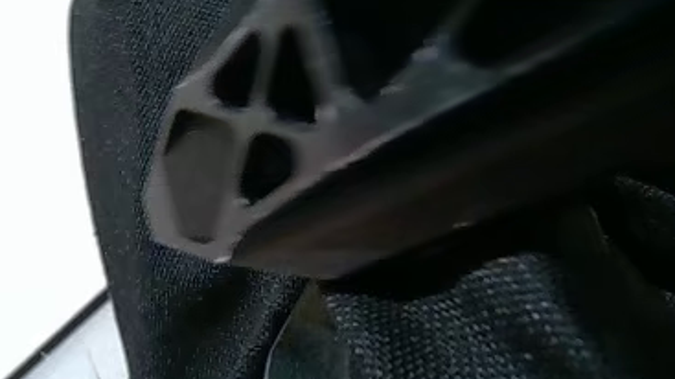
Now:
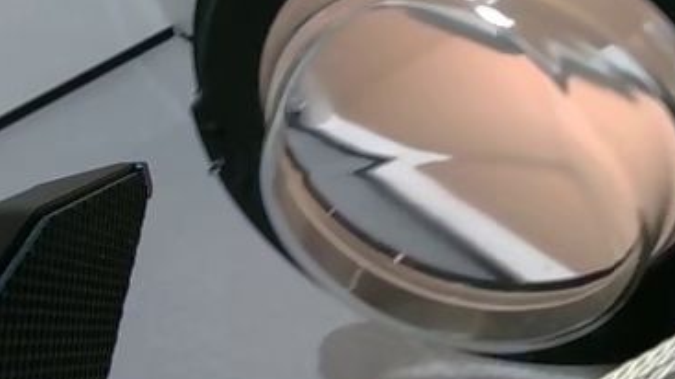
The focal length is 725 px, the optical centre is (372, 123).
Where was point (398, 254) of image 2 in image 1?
out of view
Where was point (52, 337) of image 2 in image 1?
on the gripper
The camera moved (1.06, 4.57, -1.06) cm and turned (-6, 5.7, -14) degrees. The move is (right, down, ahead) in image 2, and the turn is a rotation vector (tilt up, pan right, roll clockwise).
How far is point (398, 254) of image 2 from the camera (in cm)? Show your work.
Match in image 1: out of view, so can't triangulate
Depth by eye ≈ 46.0 cm
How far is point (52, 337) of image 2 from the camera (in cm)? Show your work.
Match in image 1: it moves with the camera, so can't triangulate
Depth by eye ≈ 8.3 cm
